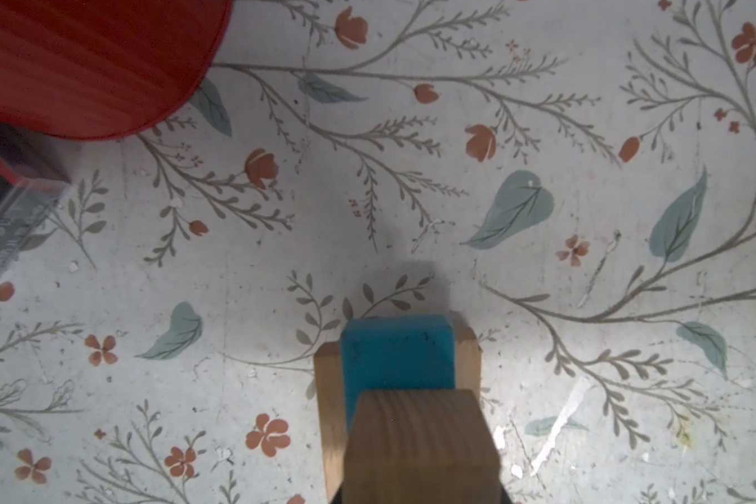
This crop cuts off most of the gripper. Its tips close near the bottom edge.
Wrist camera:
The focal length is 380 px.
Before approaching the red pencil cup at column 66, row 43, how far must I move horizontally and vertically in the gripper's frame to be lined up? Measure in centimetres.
Left 8 cm, up 10 cm
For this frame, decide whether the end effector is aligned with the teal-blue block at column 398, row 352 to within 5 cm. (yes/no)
Yes
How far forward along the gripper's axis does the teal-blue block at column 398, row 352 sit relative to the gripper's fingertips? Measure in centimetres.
2 cm
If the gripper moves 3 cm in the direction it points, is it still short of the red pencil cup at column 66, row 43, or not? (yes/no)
Yes
